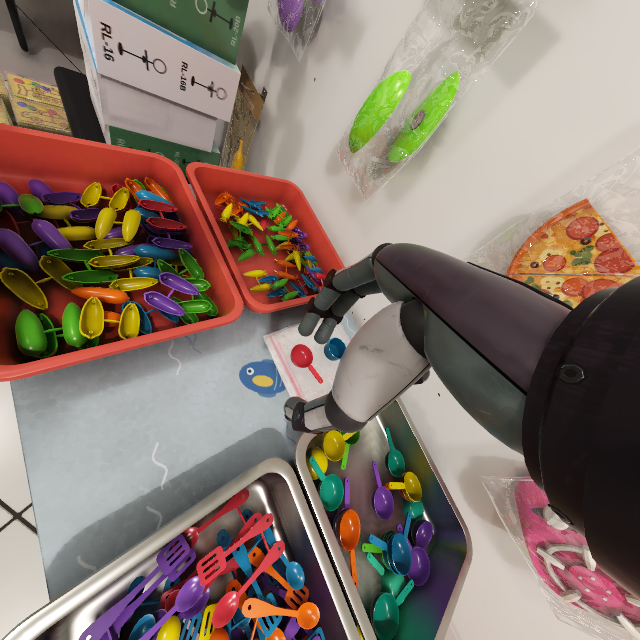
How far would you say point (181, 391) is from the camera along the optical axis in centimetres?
28.3

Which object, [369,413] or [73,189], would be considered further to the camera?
[73,189]

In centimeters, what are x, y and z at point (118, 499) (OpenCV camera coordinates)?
(-19.2, 17.1, 21.9)

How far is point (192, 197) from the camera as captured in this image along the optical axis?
0.350m

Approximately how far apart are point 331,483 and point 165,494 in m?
0.203

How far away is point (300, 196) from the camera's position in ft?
1.696

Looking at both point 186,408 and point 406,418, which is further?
point 406,418

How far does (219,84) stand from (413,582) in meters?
0.885

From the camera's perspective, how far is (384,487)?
14.04 inches

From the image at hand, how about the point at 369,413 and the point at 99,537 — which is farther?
the point at 99,537

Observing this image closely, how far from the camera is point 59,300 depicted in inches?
10.11

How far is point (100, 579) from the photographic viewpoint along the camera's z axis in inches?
6.41

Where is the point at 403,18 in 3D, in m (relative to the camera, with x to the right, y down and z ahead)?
(0.121, -0.436, 0.333)

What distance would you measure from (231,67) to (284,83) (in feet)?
0.448

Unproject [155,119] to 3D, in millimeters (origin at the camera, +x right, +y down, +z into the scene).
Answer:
(-331, -403, 463)

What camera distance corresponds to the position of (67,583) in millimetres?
186

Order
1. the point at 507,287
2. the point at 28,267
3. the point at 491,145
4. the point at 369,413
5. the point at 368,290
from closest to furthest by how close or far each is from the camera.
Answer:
the point at 507,287 → the point at 369,413 → the point at 368,290 → the point at 28,267 → the point at 491,145

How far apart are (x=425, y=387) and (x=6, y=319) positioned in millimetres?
560

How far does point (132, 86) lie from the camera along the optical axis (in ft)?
1.347

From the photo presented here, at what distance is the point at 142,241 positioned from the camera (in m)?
0.334

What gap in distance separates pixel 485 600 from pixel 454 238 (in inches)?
26.33

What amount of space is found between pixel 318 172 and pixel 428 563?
2.340 feet

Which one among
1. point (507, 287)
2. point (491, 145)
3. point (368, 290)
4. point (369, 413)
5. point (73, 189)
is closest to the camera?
point (507, 287)
